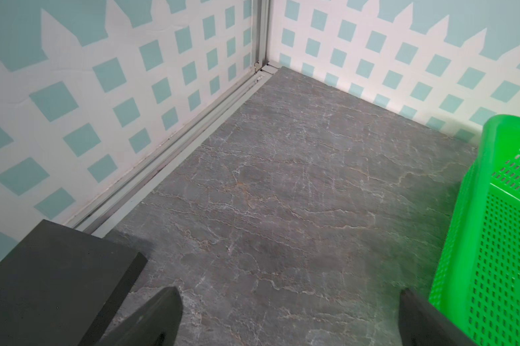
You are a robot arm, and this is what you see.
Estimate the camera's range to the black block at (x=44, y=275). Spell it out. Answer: Nineteen centimetres.
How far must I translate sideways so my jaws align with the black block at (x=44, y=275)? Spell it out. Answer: Twenty centimetres to the left.
